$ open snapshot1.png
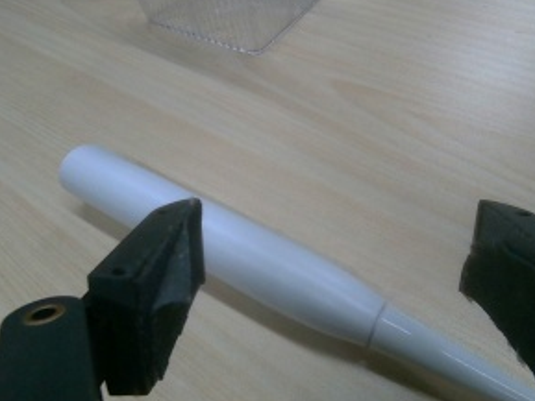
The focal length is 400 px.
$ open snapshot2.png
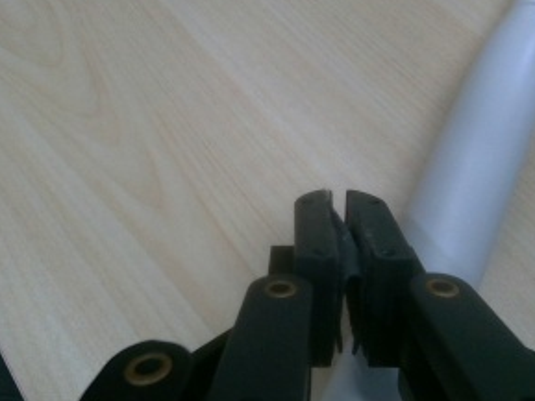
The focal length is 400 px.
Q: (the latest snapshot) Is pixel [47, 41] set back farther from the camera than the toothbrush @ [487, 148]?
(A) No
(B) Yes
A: B
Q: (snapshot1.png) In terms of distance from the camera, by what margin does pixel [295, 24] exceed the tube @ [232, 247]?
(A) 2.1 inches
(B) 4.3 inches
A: B
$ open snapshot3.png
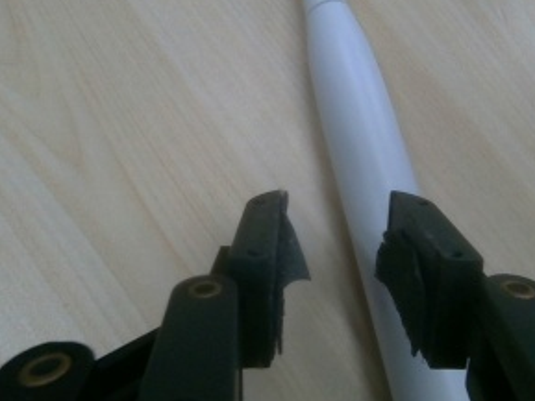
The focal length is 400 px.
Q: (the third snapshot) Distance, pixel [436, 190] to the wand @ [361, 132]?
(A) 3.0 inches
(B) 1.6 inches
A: B
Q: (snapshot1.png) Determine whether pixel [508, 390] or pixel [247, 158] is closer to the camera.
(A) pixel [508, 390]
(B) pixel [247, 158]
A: A
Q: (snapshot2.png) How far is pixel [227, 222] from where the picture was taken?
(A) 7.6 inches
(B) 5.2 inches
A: B
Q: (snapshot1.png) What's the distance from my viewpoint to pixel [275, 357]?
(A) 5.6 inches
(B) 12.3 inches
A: A
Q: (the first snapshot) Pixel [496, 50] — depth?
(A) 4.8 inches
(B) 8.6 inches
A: B
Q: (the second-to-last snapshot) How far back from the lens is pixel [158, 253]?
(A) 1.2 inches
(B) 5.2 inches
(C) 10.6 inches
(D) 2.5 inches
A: B
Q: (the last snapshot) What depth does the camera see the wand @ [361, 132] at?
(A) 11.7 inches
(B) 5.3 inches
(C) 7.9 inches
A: B
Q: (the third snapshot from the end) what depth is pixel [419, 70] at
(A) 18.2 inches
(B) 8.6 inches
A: B
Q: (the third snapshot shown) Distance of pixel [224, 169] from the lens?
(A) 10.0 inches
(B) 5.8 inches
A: B
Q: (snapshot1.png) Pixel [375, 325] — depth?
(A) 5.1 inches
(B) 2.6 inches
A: A
